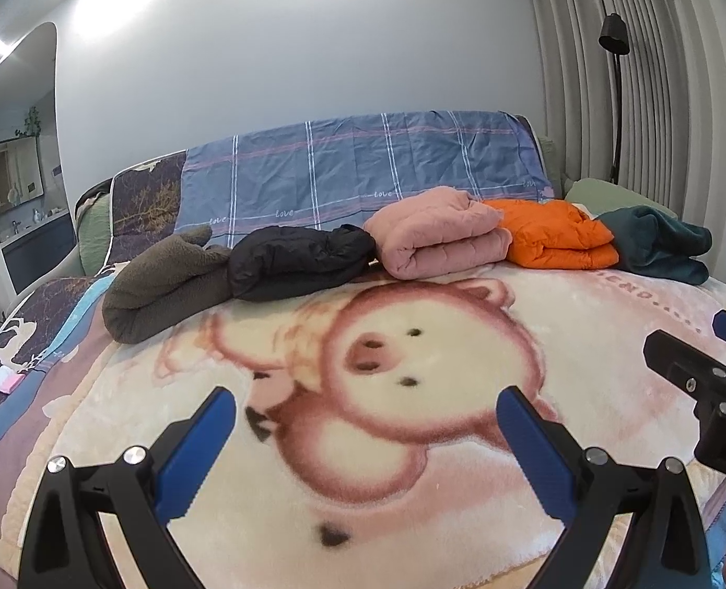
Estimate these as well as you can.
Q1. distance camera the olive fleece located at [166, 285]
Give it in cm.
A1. Roughly 45.3 centimeters.

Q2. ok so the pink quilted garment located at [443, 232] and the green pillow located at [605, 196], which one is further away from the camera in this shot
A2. The green pillow.

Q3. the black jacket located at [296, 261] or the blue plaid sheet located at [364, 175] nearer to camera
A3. The black jacket.

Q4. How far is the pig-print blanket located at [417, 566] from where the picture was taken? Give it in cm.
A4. Roughly 15.0 centimeters.

